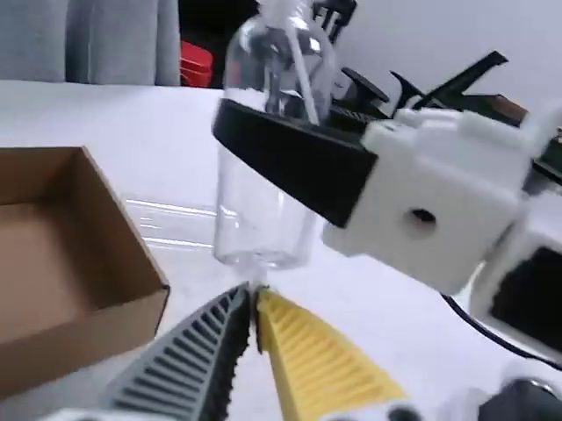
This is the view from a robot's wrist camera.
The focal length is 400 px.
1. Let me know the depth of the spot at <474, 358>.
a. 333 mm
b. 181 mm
a
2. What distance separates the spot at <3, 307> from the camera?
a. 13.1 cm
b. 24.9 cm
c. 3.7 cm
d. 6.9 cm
b
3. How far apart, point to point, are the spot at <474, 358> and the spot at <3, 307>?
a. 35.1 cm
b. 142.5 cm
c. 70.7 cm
a
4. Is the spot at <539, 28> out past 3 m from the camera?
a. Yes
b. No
b
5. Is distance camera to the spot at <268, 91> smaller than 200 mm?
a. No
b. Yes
b
